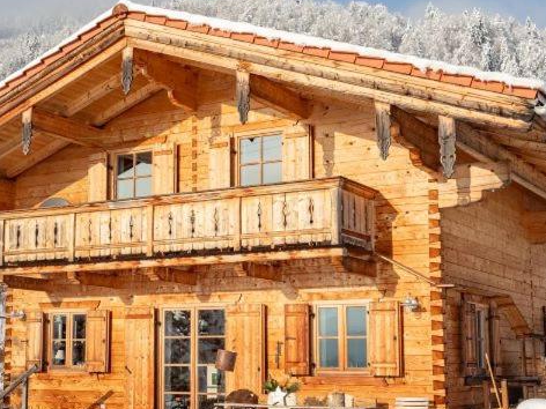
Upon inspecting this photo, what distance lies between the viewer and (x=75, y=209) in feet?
48.5

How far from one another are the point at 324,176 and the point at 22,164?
20.6ft

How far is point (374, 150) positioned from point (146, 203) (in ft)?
12.2

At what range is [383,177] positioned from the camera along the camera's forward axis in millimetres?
13921

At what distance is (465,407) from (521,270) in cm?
394

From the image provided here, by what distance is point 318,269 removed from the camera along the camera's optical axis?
13997 millimetres

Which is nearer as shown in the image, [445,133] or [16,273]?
[445,133]

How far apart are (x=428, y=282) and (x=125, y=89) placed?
540 cm

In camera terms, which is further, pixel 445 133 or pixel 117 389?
pixel 117 389

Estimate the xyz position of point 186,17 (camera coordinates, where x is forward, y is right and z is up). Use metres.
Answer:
(13.80, -1.35, 2.91)

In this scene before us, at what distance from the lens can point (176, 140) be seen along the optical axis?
1569 cm

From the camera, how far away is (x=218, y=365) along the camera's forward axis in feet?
45.9

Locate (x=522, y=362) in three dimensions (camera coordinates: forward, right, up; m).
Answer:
(16.14, 4.43, -2.83)

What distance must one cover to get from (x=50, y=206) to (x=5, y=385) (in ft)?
11.9

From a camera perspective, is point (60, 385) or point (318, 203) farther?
point (60, 385)

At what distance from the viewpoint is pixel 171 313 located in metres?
15.1

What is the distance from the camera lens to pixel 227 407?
1255 centimetres

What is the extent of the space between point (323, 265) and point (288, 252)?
1182mm

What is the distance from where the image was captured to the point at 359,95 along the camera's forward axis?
12.6 meters

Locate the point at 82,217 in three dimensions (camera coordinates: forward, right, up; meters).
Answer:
(14.76, -3.23, -0.22)

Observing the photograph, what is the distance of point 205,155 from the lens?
1542cm
